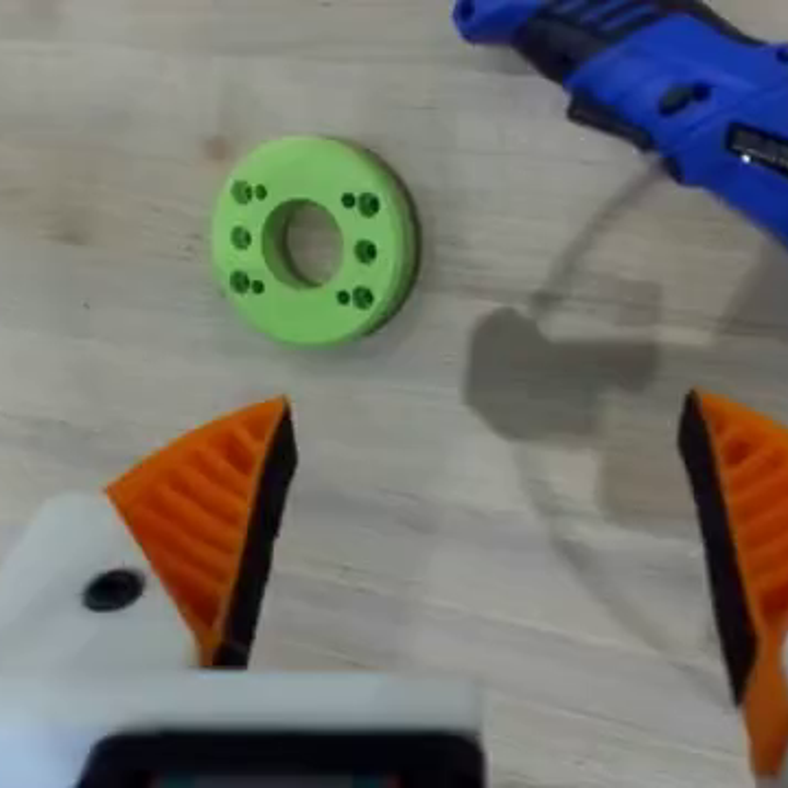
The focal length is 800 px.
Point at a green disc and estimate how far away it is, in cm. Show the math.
Pixel: (298, 171)
Edges: (315, 138), (315, 344)
Span in pixels = 344 - 138 = 206 px
Physical span ≈ 8.6 cm
Depth = focal length * physical span / span in pixels = 800 * 8.6 / 206 = 33.4 cm
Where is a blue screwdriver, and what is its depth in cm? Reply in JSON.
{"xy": [708, 95], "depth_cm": 25.8}
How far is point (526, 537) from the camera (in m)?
0.361
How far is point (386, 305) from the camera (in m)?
0.336
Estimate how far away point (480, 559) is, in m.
0.369
